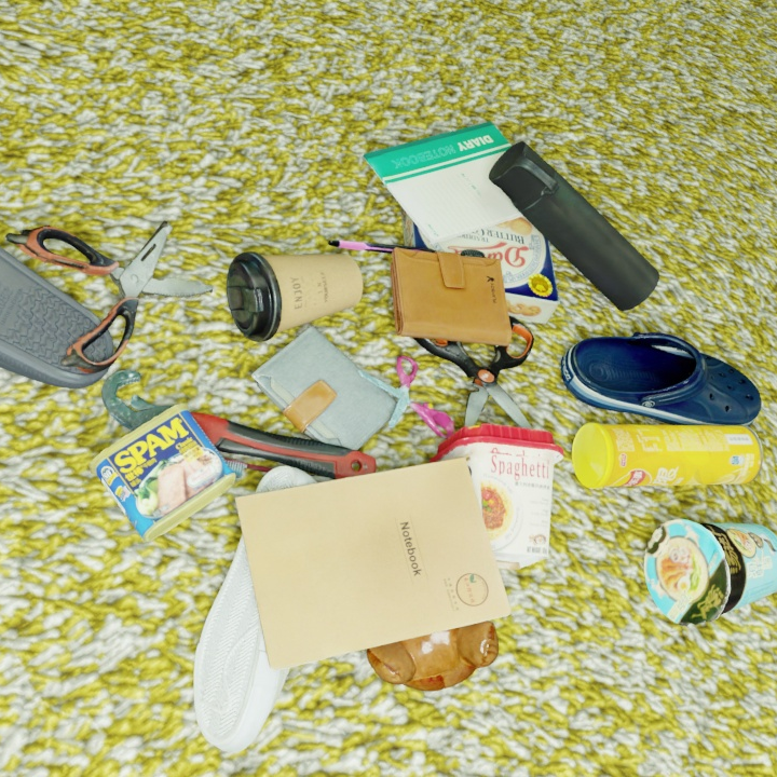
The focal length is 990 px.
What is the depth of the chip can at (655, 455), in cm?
110.8
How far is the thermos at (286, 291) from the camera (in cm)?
103.8
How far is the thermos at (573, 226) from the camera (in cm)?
118.5
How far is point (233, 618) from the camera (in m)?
0.812
